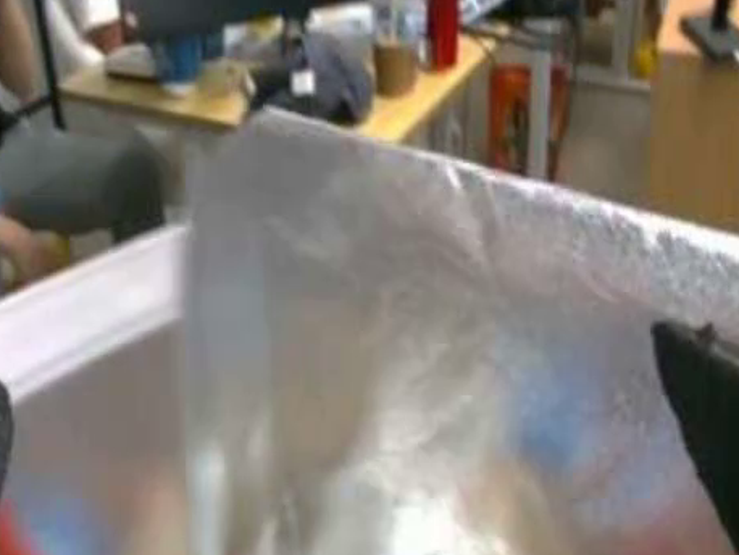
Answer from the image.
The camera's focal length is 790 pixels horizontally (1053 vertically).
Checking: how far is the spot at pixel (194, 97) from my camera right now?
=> around 1.343 metres
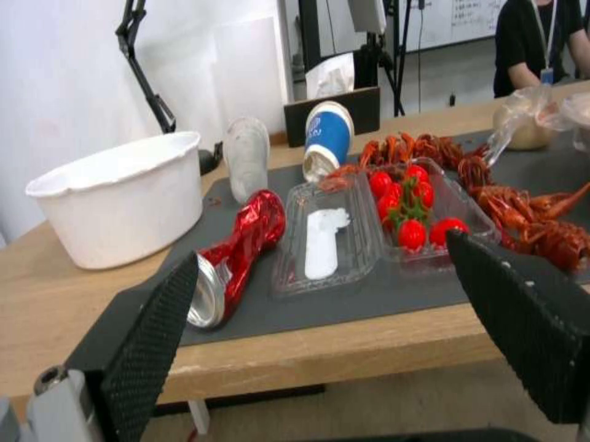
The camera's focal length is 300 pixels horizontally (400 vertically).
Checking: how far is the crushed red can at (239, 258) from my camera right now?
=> around 0.304 metres
